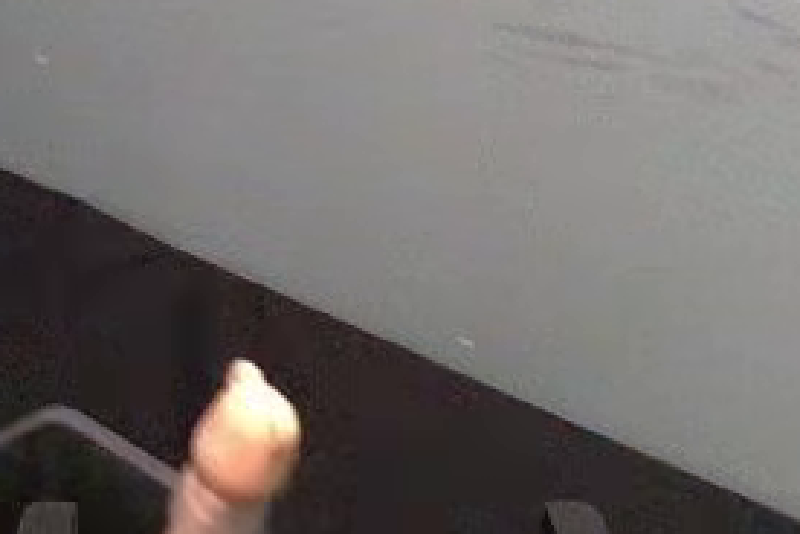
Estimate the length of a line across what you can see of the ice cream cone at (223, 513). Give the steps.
True size ≈ 1.8 cm
Endpoints: (172, 496), (266, 527)
Size in the image = √((266 − 172)² + (527 − 496)²) = 99 px
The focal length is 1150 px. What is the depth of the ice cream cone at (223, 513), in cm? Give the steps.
Distance from the camera = focal length × true size ÷ size in the image = 1150 × 1.8 ÷ 99 = 20.9 cm
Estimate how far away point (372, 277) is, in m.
0.547
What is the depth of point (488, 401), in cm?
49.4
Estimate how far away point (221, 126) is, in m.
0.581
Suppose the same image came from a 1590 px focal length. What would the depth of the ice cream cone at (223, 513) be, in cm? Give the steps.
Distance from the camera = focal length × true size ÷ size in the image = 1590 × 1.8 ÷ 99 = 28.9 cm
